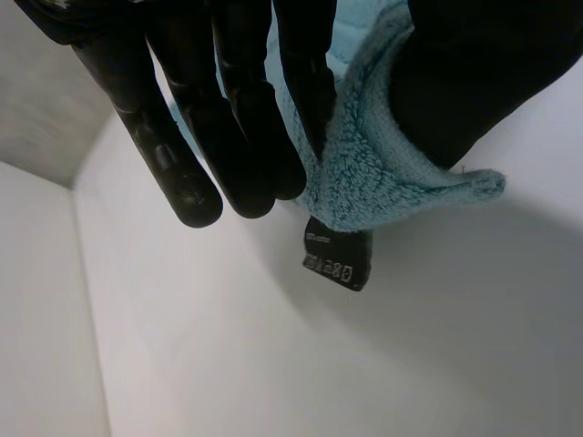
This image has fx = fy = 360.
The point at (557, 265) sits 12.6 cm from the camera.
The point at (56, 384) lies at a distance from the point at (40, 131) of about 48.4 cm.
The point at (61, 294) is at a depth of 37.7 cm.
